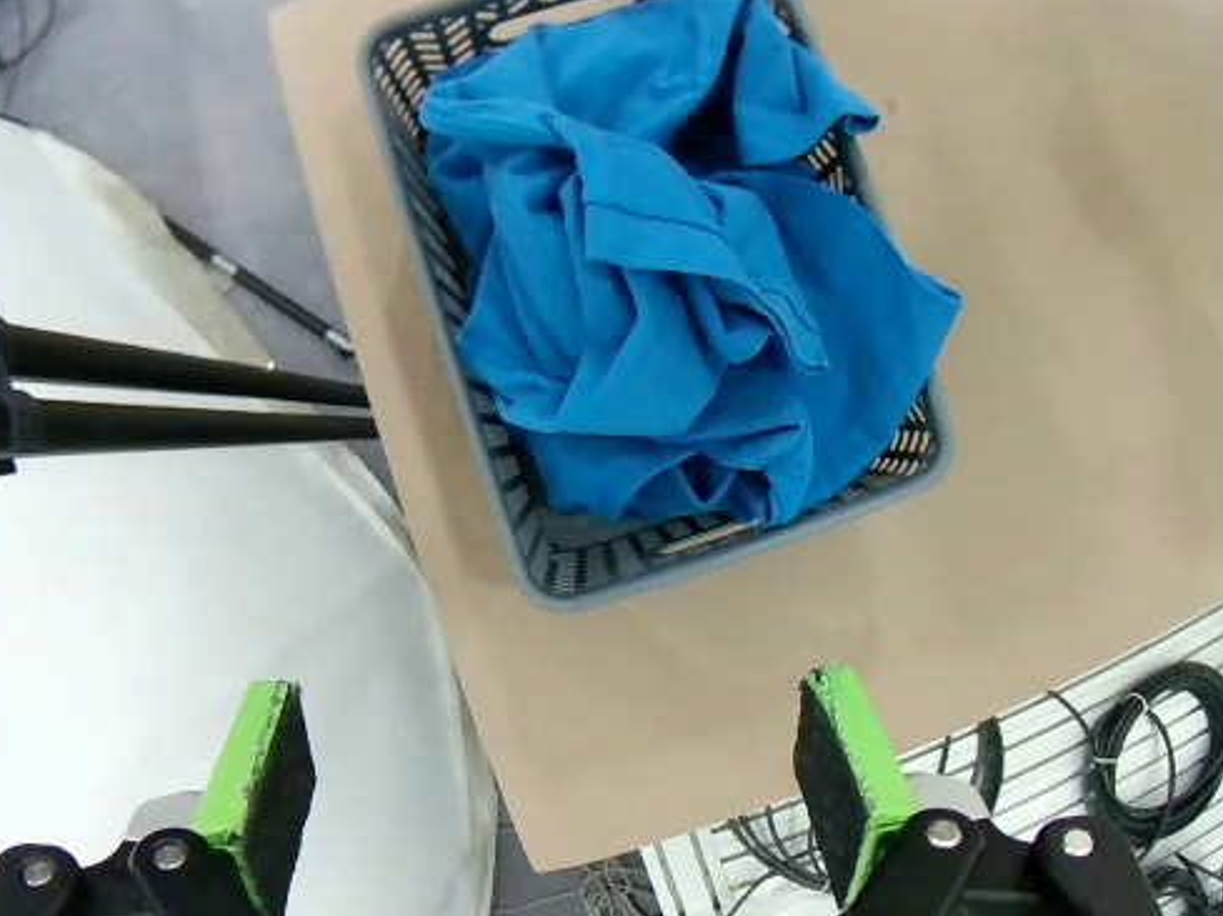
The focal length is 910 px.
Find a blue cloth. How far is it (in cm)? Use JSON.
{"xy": [699, 334], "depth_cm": 38.2}
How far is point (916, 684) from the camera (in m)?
0.555
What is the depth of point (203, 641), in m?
0.729
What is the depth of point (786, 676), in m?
0.552
